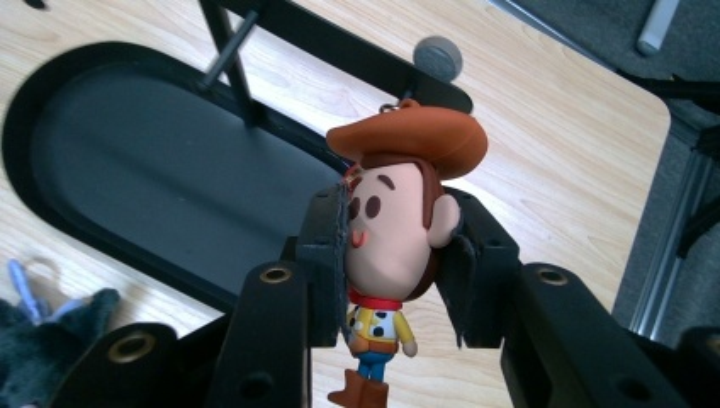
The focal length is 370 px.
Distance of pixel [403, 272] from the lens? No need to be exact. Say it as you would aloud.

Nine centimetres.

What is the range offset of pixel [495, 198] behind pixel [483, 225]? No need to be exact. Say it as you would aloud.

Twenty-six centimetres.

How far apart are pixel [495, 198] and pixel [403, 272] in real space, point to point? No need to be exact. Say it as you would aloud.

Twenty-eight centimetres.

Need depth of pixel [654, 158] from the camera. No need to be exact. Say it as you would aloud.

Thirty-seven centimetres.

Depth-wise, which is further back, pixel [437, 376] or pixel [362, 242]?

Pixel [437, 376].

